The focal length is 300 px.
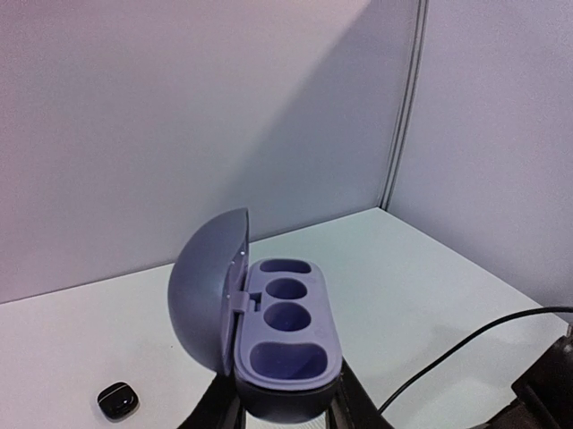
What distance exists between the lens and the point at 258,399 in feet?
0.195

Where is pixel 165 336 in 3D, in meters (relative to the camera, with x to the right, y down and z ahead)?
(-0.190, 0.202, 0.433)

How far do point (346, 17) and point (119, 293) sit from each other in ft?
2.504

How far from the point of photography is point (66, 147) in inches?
15.34

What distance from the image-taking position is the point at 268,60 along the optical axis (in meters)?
0.542

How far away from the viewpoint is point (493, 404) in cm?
34.0

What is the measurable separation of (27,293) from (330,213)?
0.784 m

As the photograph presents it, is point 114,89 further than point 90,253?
No

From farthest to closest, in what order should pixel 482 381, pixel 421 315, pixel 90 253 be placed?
pixel 421 315, pixel 90 253, pixel 482 381

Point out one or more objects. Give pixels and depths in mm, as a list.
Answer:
- open lilac charging case (286, 343): 69 mm

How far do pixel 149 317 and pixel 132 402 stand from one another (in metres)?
0.173

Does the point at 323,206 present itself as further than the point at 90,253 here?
Yes

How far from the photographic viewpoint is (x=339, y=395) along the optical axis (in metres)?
0.069

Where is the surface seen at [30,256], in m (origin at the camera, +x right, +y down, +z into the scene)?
(-0.452, 0.082, 0.409)

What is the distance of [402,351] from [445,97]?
0.700 metres

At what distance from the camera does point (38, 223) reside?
402 mm

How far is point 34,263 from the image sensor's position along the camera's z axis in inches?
16.45

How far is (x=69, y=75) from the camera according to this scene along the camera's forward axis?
0.346 m
